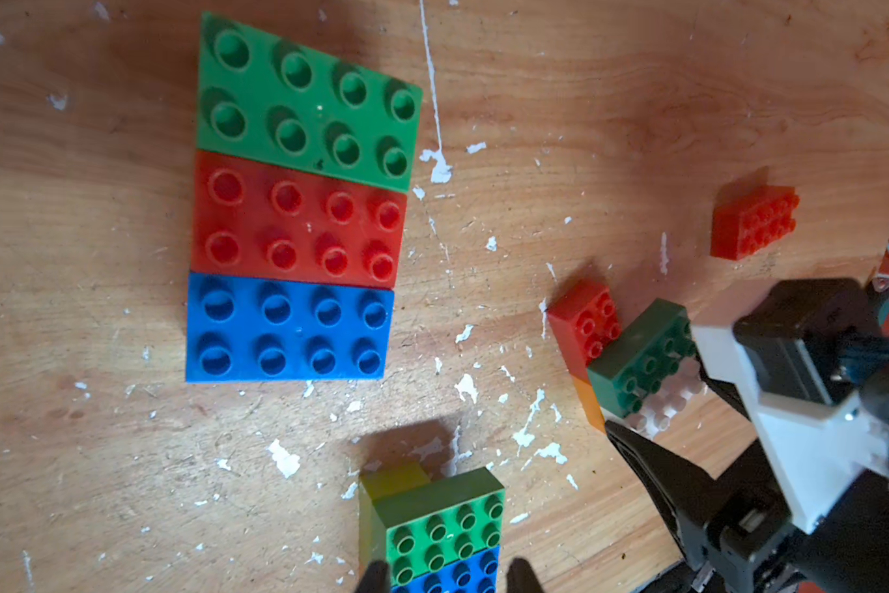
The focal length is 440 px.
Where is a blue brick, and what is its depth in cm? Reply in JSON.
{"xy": [269, 329], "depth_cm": 14.0}
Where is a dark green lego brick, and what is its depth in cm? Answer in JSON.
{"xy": [295, 109], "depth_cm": 12.7}
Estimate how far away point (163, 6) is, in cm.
13.5
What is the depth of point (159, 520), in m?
0.18
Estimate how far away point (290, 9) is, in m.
0.15
